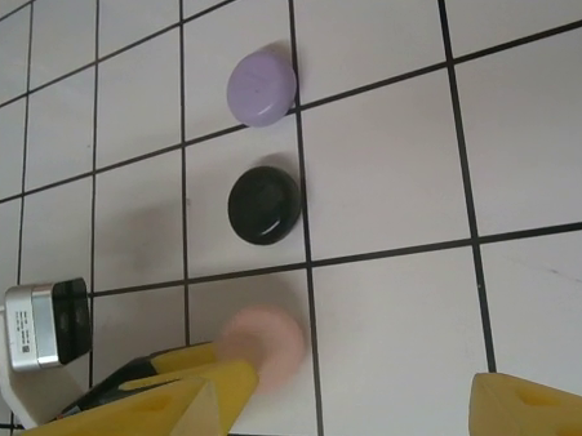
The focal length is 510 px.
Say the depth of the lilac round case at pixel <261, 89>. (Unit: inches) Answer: The lilac round case at pixel <261, 89> sits about 12.6 inches away.
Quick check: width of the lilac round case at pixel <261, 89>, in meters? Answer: About 0.048 meters, judging by the image.
